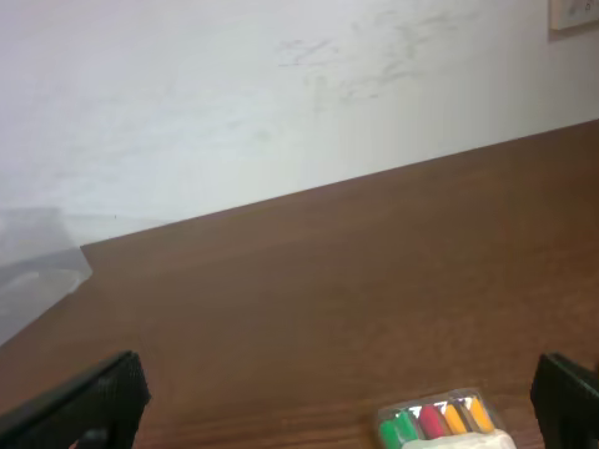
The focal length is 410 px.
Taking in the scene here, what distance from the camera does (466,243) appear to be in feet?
1.33

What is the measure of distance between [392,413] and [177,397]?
0.18 metres

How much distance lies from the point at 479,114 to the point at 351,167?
207mm

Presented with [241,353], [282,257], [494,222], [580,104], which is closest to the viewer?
[241,353]

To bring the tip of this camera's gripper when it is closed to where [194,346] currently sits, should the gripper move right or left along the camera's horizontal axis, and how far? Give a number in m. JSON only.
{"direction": "left", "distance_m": 0.106}

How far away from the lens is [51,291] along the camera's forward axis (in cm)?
57.5

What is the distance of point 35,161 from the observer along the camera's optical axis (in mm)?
624

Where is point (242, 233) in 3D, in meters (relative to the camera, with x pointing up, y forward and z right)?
(-0.013, 0.569, -0.077)

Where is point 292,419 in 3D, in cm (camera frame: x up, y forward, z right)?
(-13.8, 28.8, -0.4)

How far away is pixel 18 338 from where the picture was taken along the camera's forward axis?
19.34 inches

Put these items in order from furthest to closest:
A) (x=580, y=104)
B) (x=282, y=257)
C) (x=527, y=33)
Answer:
(x=580, y=104), (x=527, y=33), (x=282, y=257)

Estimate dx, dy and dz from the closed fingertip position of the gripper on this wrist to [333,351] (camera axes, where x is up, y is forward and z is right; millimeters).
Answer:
(-70, 238, 21)

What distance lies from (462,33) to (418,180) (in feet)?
0.68

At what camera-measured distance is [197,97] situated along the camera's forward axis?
57.6 centimetres

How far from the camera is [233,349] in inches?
14.57

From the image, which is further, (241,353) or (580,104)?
(580,104)

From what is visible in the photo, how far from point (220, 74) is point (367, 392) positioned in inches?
17.76

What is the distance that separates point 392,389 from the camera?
0.28m

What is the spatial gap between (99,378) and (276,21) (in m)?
0.53

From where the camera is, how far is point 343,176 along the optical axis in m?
0.63

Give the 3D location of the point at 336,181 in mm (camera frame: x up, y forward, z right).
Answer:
(68, 636, 59)

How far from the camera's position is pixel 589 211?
1.296 feet

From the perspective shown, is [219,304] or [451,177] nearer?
[219,304]

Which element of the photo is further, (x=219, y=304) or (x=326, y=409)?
(x=219, y=304)

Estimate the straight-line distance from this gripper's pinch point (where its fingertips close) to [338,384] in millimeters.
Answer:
225

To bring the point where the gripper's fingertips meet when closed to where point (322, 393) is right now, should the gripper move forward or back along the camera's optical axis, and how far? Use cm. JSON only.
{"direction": "forward", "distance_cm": 20.5}

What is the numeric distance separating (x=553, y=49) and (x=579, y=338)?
0.45 metres
